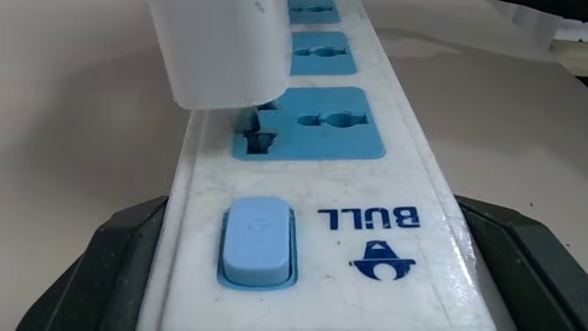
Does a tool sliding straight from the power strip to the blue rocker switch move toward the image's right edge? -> no
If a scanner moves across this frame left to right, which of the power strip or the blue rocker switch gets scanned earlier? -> the blue rocker switch
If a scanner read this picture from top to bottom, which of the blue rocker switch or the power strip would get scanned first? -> the blue rocker switch
